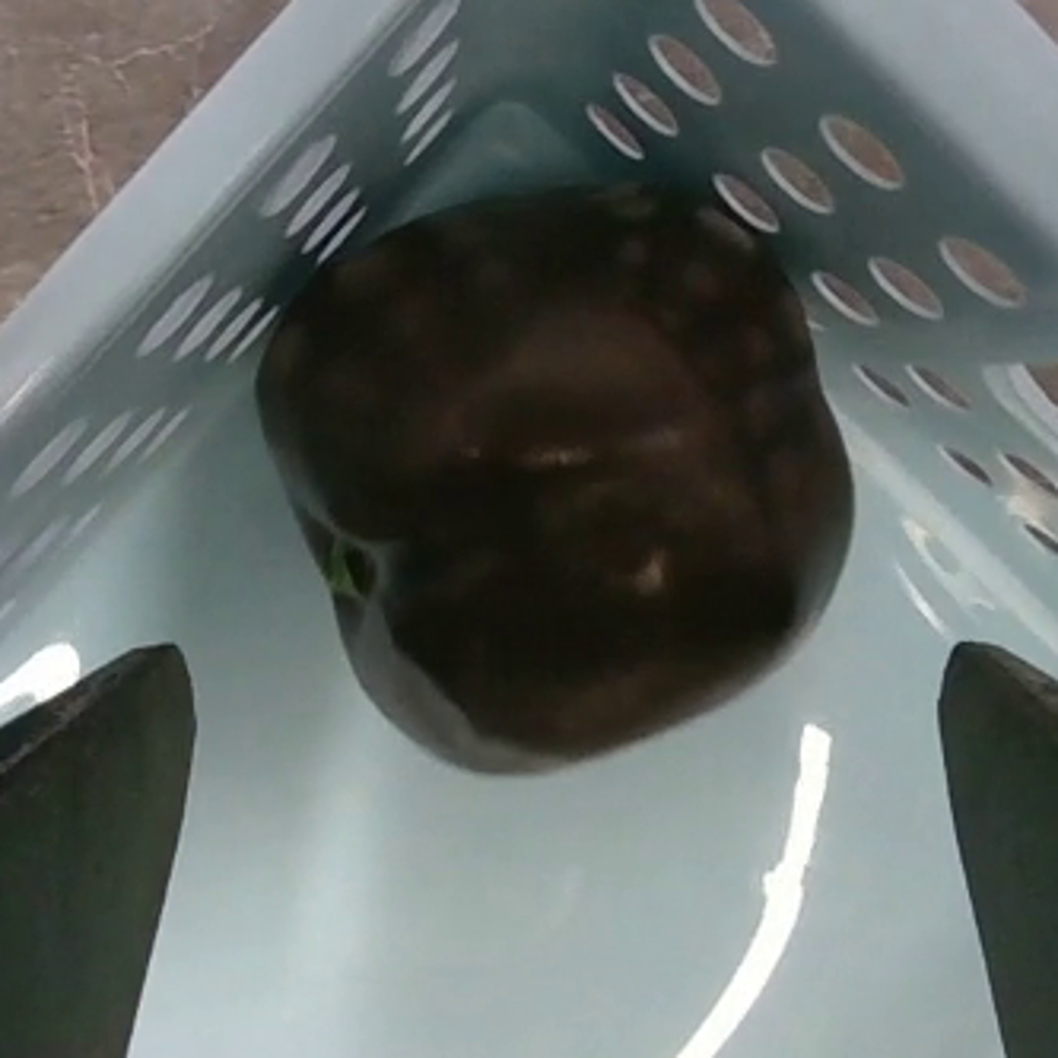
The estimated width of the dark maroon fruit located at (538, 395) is 2.1 inches.
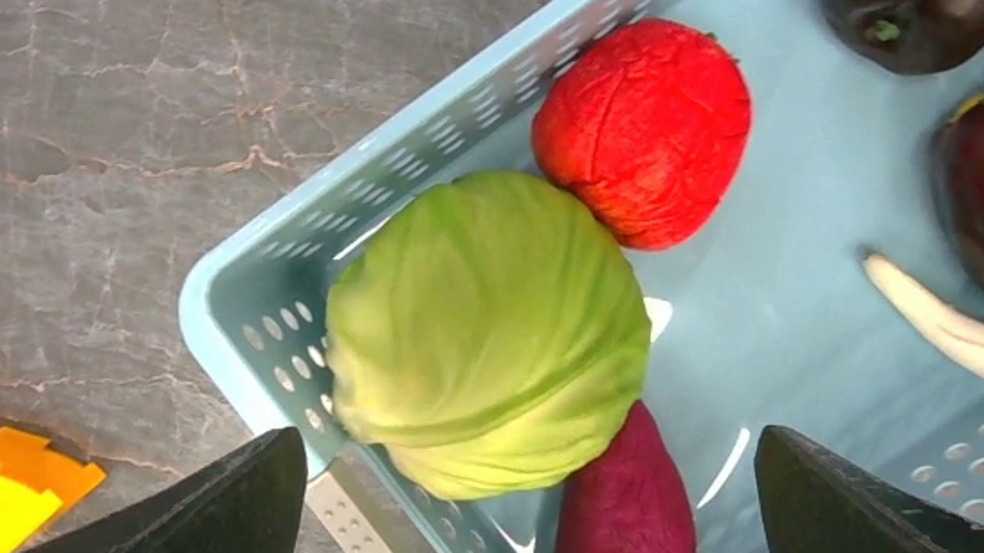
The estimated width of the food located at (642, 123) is 2.3 inches.
